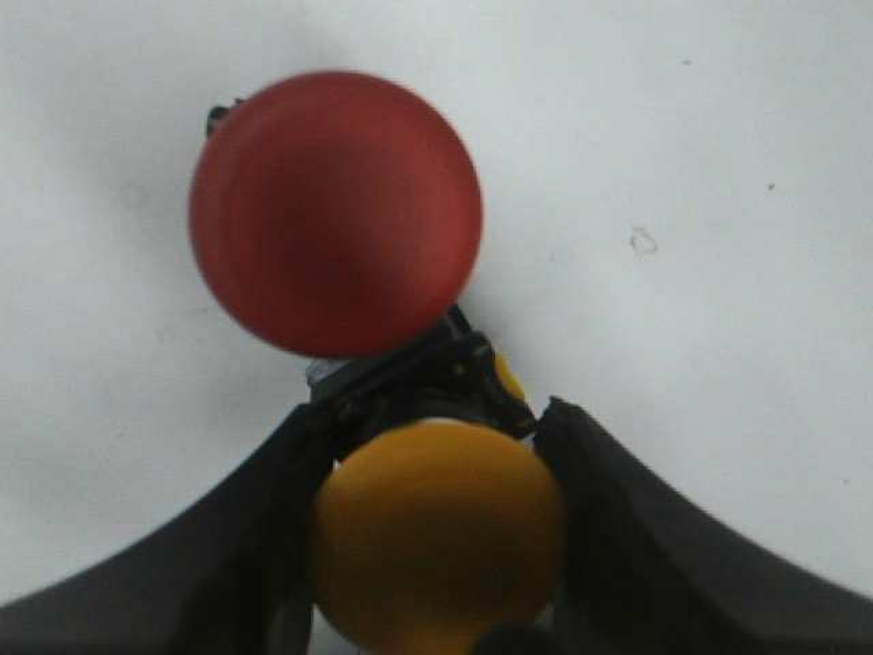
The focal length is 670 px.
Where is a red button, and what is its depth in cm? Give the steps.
Position in the image: (337, 198)
Endpoints: (190, 214), (480, 214)
Size in the image = 480 - 190 = 290 px
Physical size ≈ 3.7 cm
Depth = focal length * physical size / size in the image = 670 * 3.7 / 290 = 8.5 cm
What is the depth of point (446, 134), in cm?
8.7
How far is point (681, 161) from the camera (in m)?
0.179
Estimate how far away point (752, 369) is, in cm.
20.2
